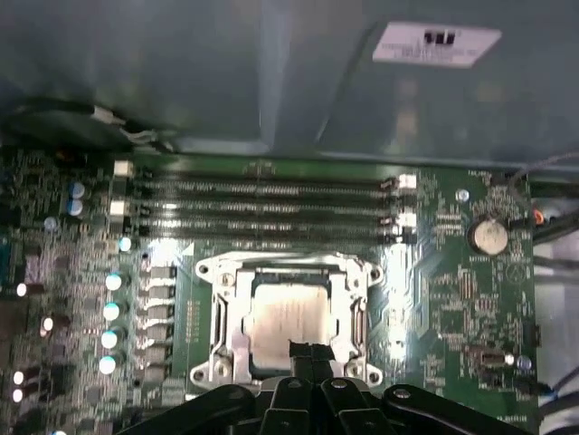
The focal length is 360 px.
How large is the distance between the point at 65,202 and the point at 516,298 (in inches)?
10.38

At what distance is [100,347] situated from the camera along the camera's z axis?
189mm

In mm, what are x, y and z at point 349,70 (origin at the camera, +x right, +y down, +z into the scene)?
(20, -48, 114)

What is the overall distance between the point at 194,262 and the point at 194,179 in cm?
4.6

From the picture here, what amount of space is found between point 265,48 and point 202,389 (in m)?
0.169

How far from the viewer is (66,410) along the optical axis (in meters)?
0.185

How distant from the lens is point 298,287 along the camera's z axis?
0.631ft

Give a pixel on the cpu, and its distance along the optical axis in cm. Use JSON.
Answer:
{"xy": [288, 319], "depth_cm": 19.0}

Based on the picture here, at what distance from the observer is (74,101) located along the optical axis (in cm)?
14.8

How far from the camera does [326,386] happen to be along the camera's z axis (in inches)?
4.40

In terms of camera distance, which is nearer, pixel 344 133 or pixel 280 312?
pixel 344 133

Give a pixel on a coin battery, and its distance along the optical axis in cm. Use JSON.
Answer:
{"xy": [488, 236], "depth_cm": 20.6}

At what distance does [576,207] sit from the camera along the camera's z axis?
0.235 m

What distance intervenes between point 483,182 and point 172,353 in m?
0.205

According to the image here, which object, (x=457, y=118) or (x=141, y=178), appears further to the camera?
(x=141, y=178)

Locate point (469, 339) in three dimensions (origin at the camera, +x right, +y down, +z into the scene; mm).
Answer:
(105, 67, 205)

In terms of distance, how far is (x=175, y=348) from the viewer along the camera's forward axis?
19.2cm

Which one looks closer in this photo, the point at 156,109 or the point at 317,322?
the point at 156,109

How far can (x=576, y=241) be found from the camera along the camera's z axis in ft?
0.770
